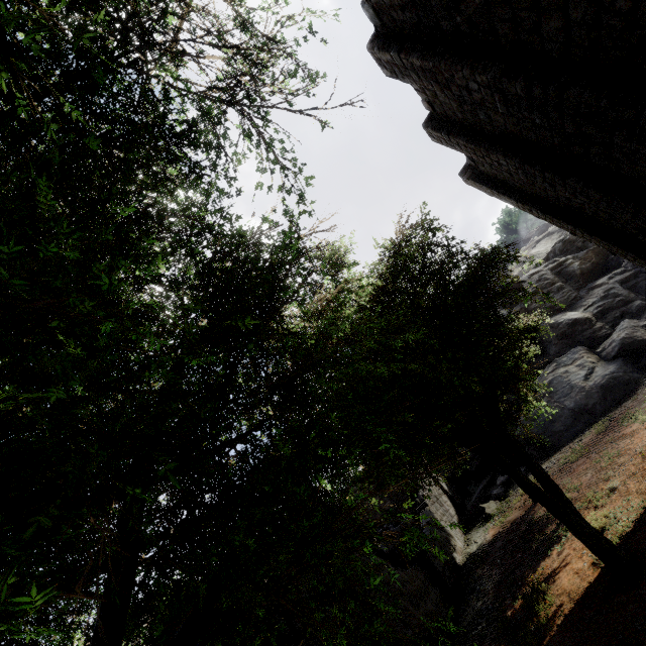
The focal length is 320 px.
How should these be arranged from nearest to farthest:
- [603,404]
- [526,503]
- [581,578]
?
1. [581,578]
2. [526,503]
3. [603,404]

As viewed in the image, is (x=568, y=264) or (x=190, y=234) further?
(x=568, y=264)

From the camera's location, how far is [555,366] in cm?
2133

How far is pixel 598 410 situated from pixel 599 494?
29.5ft

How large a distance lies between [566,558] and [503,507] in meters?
9.03

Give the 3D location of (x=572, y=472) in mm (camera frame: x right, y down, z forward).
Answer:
(11173, 6704, 14445)

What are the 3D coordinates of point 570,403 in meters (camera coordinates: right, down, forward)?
(14.62, 4.74, 19.06)

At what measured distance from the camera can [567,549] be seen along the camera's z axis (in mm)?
10094

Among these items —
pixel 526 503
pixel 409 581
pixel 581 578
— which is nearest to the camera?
pixel 581 578

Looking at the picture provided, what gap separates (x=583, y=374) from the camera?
19188 mm

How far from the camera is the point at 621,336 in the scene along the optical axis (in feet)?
59.8

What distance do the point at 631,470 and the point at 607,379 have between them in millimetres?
8973

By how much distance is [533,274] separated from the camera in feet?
89.2

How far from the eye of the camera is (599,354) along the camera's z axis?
1970cm

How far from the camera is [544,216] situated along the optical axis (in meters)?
14.3

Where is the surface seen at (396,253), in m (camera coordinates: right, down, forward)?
(2.24, -2.12, 9.91)

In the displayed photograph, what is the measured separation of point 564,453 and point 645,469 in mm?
8100

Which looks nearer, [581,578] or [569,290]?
[581,578]

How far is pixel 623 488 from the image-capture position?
10414 mm

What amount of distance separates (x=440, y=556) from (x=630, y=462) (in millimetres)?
13755

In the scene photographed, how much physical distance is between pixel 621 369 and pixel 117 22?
23.8 m

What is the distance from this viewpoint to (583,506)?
11.4m
